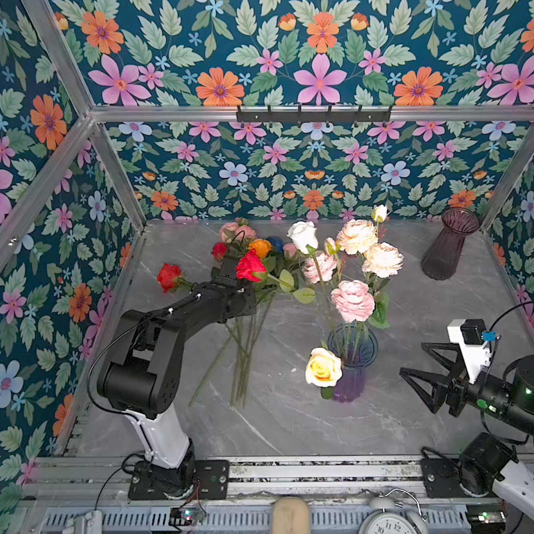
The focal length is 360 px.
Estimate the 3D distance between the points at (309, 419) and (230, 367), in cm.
23.2
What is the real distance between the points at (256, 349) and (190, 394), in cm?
19.0
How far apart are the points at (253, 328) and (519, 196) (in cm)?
88.0
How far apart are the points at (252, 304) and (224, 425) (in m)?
0.281
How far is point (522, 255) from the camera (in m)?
1.075
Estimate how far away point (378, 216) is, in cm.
64.9
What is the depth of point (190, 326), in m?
0.577
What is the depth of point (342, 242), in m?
0.674
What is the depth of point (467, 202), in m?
1.204
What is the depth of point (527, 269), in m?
1.056
